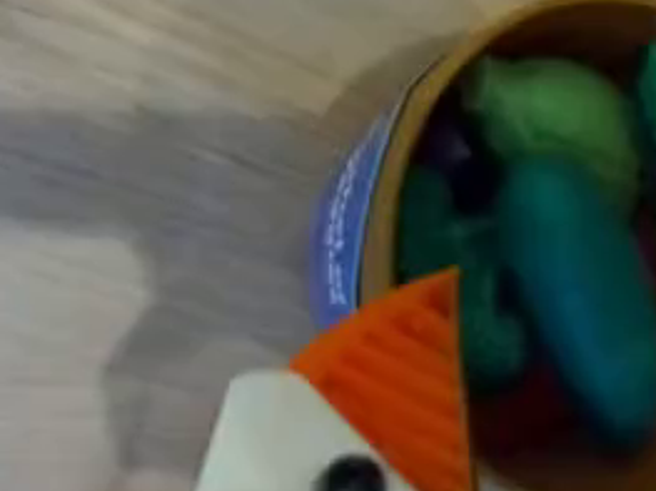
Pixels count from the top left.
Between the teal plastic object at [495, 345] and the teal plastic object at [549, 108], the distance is 6.6 cm.
